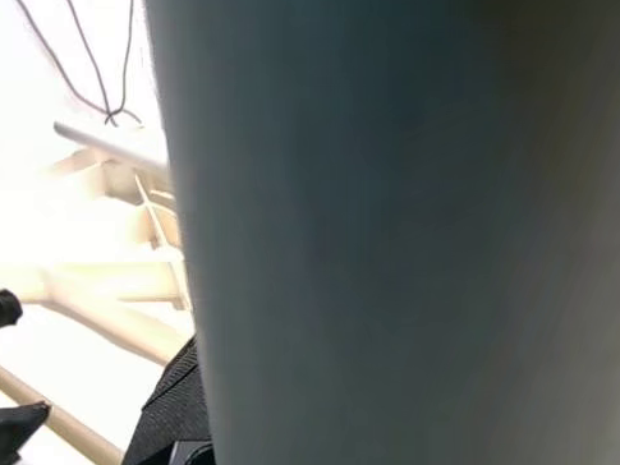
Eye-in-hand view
(1) Range to the leg at pixel (x=422, y=229) in mm? Leave out the unit.
Solution: 42
(2) Range to pixel (x=35, y=332) in mm? Leave out the unit.
Solution: 308
(3) Range to pixel (x=480, y=124) in mm? Leave out the unit.
Solution: 39
(4) Range to pixel (x=600, y=92) in mm? Leave out the unit.
Solution: 38
(5) Range to pixel (x=496, y=12) in mm? Leave out the unit.
Solution: 36
(6) Range to pixel (x=359, y=123) in mm? Leave out the unit.
Solution: 40
(7) Camera-to-pixel (x=317, y=378) range in mm? Leave out the unit.
Solution: 50
(8) how far away is pixel (x=526, y=320) from the camera in this shot
Answer in mm. Leave out the unit.
Solution: 45
